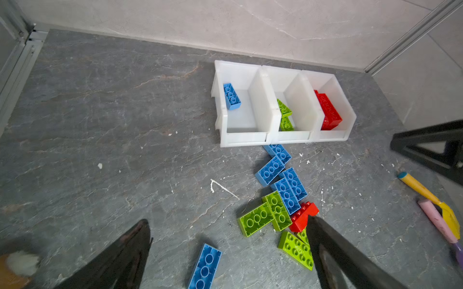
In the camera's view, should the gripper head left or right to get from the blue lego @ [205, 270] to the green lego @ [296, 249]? Right.
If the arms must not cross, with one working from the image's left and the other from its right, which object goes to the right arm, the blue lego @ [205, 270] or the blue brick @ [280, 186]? The blue brick.
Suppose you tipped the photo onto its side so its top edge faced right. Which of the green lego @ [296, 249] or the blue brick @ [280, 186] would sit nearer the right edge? The blue brick.
